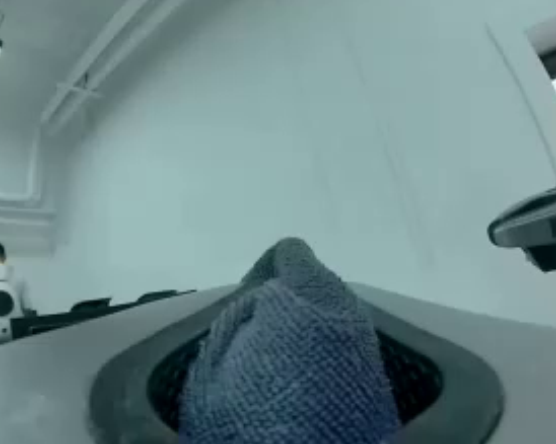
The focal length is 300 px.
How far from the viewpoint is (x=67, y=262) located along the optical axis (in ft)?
9.142

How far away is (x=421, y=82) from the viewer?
0.974 m

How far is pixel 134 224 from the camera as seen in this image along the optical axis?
6.810ft

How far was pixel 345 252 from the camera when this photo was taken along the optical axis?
45.94 inches

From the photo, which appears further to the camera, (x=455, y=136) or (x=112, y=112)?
(x=112, y=112)

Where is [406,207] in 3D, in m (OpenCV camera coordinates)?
(0.447, -0.036, 1.033)

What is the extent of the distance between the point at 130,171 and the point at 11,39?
5.622 feet

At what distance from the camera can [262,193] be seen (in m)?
1.406

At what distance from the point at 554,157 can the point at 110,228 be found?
2660mm

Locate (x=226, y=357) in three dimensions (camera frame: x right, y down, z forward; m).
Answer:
(-0.012, 0.034, 0.076)

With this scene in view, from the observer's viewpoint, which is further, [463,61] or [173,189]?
[173,189]

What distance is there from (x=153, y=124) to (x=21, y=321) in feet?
5.520

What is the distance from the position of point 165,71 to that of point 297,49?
1170mm

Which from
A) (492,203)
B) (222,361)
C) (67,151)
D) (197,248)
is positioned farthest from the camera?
(67,151)

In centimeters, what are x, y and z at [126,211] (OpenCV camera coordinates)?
(-110.6, -3.7, 215.4)

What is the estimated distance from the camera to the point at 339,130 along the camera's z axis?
1.175 m

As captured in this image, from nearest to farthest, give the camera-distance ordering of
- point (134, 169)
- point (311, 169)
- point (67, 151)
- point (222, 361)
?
point (222, 361) → point (311, 169) → point (134, 169) → point (67, 151)

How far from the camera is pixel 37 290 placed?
2815 mm

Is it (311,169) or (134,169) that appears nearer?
(311,169)

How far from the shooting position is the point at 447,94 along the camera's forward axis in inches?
36.38

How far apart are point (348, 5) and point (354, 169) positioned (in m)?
0.761

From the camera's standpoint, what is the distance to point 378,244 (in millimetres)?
1095

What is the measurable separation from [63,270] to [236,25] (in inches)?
113.36
